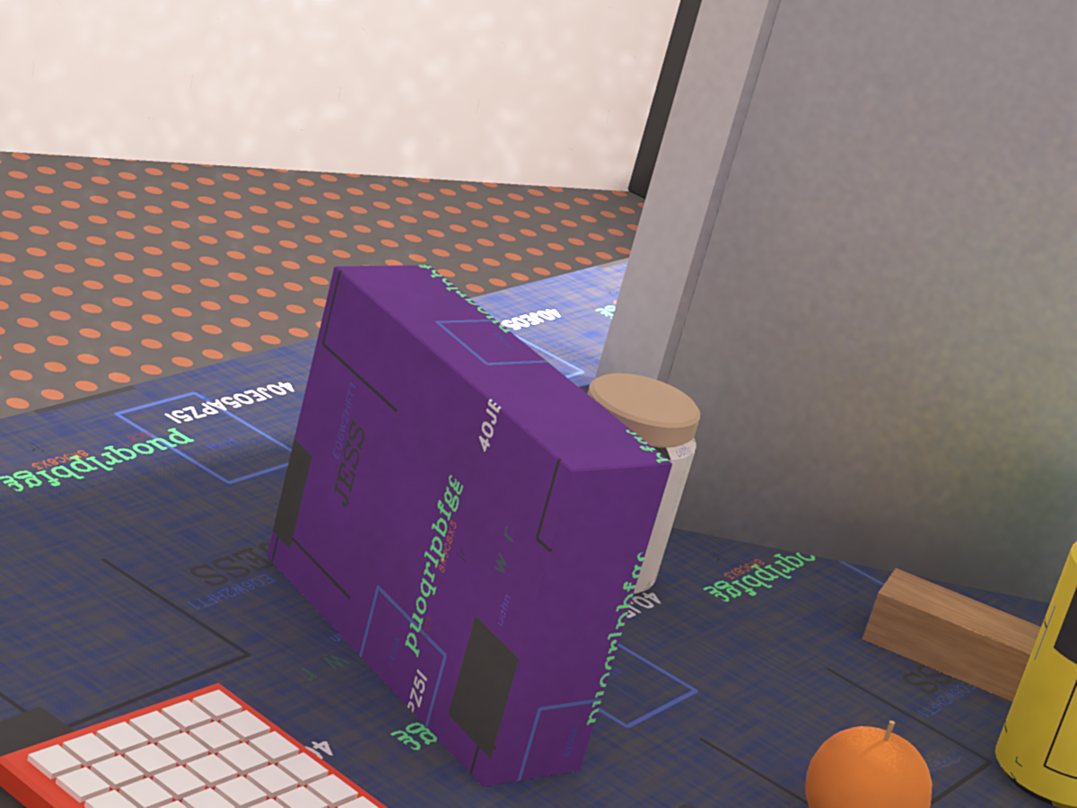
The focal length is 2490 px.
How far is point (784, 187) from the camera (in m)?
1.376
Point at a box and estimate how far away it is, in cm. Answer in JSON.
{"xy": [465, 520], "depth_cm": 115.9}
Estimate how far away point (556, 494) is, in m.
1.102
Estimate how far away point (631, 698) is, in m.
1.268
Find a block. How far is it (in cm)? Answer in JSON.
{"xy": [951, 634], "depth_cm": 137.0}
